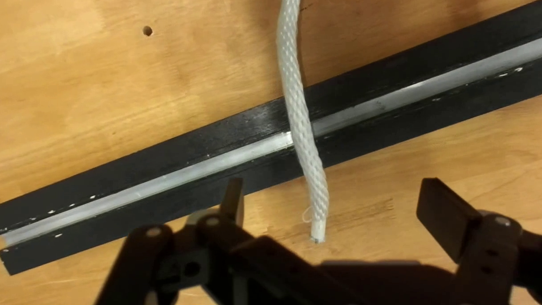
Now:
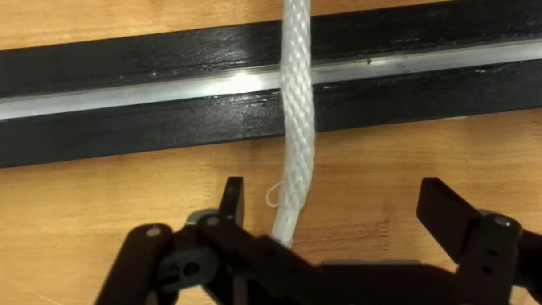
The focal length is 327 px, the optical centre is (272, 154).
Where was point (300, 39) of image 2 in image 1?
[301, 115]
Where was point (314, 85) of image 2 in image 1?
[316, 138]
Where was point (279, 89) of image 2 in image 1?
[294, 146]
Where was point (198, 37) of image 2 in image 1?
[230, 123]
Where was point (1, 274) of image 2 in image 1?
hidden
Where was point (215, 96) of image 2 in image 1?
[253, 160]
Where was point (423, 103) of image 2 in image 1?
[397, 132]
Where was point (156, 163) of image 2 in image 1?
hidden
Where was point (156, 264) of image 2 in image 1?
on the gripper
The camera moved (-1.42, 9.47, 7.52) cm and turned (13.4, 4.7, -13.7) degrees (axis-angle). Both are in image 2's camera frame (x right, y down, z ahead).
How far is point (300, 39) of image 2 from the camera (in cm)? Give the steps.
Same point in image 1: (301, 115)
Lens distortion: small
With the camera's turn undone = (301, 115) rotated by (-13.4, -4.7, 13.7) degrees = (273, 196)
Shift in y = 196 − 39 = 157 px
Pixels from centre = 196 − 154 = 42 px
Depth = (focal length × move down − pixels from centre × move ahead) / shift = (327 × 9.47 − 42 × 7.52) / 157 = (3096.69 − 315.84) / 157 = 2780.85 / 157 = 17.7 cm
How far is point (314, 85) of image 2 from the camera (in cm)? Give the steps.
Same point in image 1: (316, 138)
Lens distortion: small
With the camera's turn undone = (316, 138) rotated by (-13.4, -4.7, 13.7) degrees = (283, 222)
Shift in y = 222 − 85 = 137 px
Pixels from centre = 222 − 154 = 68 px
Depth = (focal length × move down − pixels from centre × move ahead) / shift = (327 × 9.47 − 68 × 7.52) / 137 = (3096.69 − 511.36) / 137 = 2585.33 / 137 = 18.9 cm
